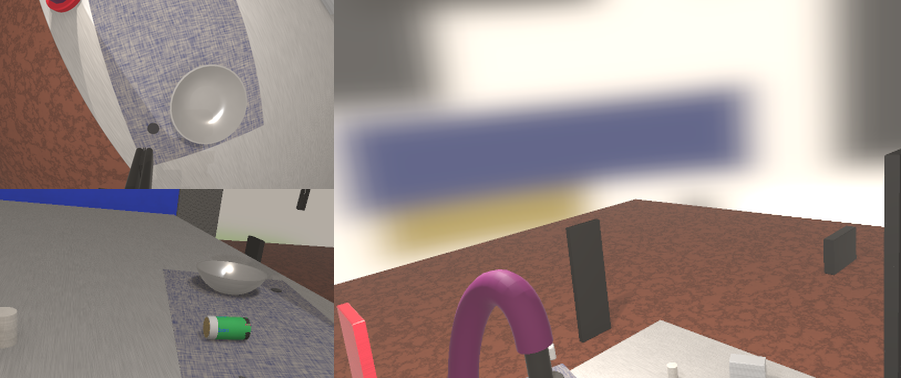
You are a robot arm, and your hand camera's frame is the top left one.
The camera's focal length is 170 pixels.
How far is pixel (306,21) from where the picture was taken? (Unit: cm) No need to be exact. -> 31 cm
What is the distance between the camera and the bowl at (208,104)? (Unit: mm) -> 320 mm
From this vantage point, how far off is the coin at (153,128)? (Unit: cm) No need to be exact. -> 32 cm
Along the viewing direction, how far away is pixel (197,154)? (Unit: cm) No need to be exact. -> 35 cm
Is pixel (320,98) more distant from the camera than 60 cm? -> Nope
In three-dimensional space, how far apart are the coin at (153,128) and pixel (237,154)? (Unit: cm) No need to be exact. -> 21 cm
